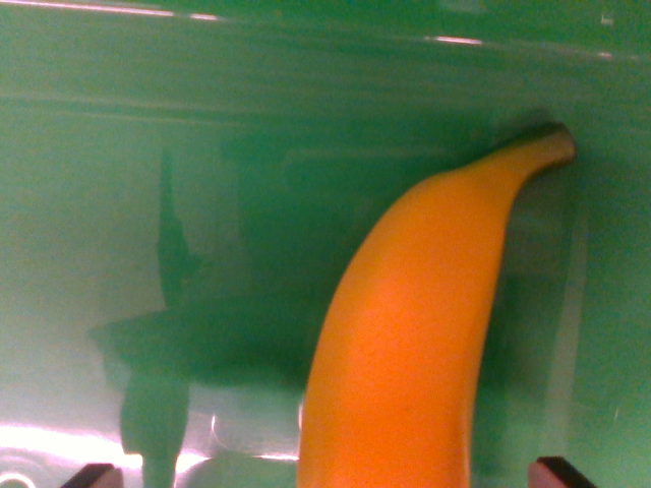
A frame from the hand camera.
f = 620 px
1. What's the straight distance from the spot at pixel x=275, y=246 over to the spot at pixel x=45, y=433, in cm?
7.1 cm
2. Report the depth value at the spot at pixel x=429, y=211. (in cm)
12.6 cm
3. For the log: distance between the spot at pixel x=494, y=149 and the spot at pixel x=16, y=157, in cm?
10.8 cm
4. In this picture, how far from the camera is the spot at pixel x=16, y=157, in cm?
14.0 cm
